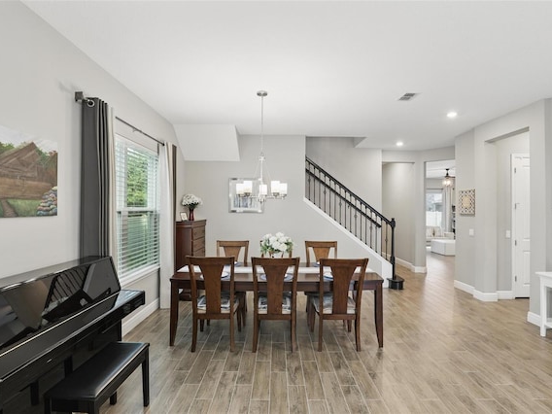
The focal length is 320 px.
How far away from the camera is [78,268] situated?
2.34 m

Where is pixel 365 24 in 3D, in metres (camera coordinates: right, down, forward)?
(0.69, -1.40, 2.45)

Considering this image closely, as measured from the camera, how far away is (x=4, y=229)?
209 cm

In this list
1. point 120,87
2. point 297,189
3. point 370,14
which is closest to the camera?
point 370,14

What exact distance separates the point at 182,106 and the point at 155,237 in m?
2.00

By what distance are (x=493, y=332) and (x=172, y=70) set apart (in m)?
4.83

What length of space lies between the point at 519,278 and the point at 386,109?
3779 mm

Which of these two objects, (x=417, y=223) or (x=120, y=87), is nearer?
(x=120, y=87)

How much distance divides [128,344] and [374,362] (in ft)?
7.48

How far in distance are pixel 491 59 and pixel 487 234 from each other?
3319 mm

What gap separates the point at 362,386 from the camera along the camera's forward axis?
2.73 m

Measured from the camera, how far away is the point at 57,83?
2625 millimetres

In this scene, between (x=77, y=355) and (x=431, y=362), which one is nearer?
(x=77, y=355)

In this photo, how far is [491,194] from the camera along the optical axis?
5328 mm

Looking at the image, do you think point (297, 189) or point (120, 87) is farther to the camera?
point (297, 189)

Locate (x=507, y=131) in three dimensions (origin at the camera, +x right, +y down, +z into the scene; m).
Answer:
(3.47, -1.13, 4.76)

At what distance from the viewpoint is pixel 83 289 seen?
7.53 ft

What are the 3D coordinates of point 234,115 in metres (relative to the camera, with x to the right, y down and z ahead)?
(-0.64, -1.42, 4.90)

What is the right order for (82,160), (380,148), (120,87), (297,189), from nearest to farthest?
1. (82,160)
2. (120,87)
3. (297,189)
4. (380,148)

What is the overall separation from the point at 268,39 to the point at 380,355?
3.24 meters

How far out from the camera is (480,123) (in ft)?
17.5

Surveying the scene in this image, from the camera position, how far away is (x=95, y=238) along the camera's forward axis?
114 inches

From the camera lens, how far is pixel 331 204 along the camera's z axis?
7532mm
